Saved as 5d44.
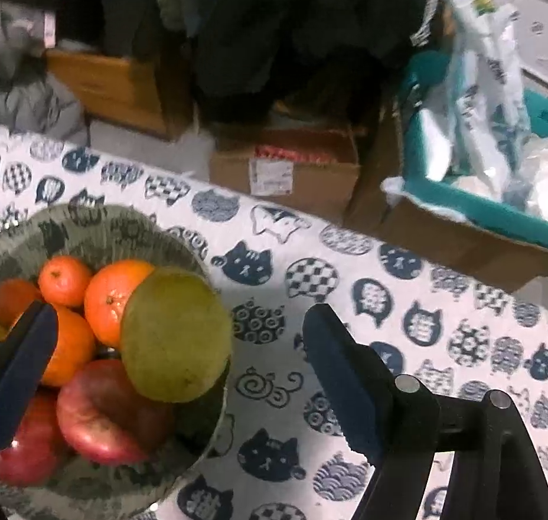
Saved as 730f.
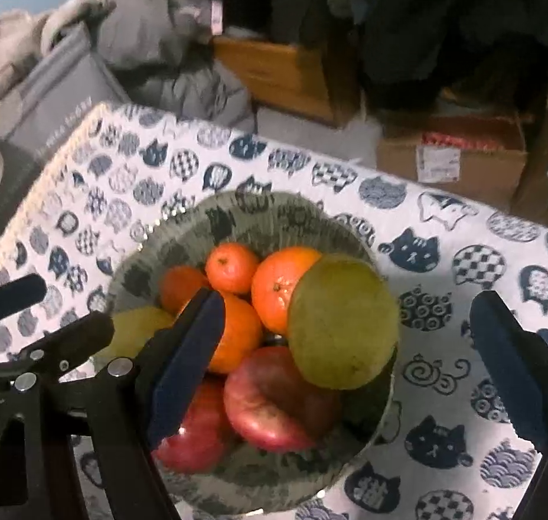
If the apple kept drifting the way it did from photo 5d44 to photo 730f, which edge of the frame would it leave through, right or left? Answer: right
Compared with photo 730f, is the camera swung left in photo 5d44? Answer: no
